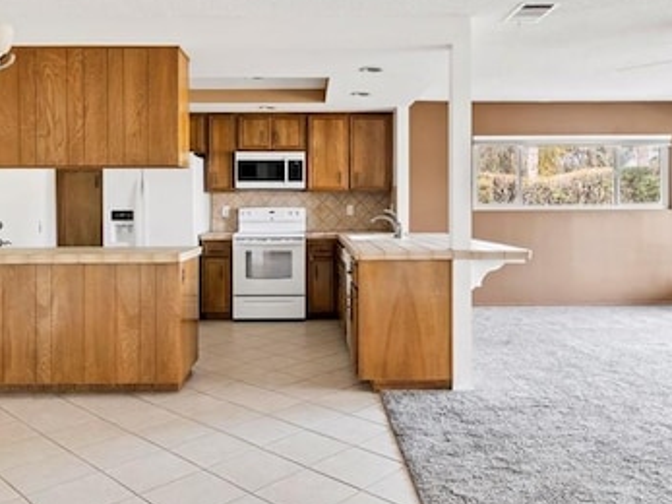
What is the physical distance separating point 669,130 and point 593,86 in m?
1.49

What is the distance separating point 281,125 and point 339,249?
1511 mm

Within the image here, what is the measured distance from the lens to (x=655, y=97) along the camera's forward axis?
6.43 m

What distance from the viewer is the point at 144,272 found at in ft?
12.0

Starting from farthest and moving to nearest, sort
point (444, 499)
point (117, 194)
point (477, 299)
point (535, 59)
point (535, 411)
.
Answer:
point (477, 299)
point (117, 194)
point (535, 59)
point (535, 411)
point (444, 499)

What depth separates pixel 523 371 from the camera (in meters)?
4.13

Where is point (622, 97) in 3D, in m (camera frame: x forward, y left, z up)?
(6.41, -3.07, 1.66)

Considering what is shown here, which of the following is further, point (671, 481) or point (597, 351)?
point (597, 351)

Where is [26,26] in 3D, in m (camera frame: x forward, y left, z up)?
(3.44, 1.79, 1.30)

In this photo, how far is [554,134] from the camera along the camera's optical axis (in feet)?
21.8

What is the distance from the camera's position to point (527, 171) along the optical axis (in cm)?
675

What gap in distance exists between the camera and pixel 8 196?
4896mm

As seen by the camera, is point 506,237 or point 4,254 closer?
point 4,254

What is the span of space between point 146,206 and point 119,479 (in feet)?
11.6

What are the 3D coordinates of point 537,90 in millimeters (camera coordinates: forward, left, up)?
(5957, -2004, 1615)

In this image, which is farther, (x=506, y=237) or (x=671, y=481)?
(x=506, y=237)

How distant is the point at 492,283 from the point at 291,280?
2.27 m

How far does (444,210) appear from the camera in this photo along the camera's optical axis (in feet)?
21.9

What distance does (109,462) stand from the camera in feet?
8.86

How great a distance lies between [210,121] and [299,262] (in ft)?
5.88

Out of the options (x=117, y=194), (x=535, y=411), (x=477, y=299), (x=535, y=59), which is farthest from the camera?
(x=477, y=299)

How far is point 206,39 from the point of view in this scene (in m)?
3.71

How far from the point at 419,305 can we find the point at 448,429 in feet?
2.89
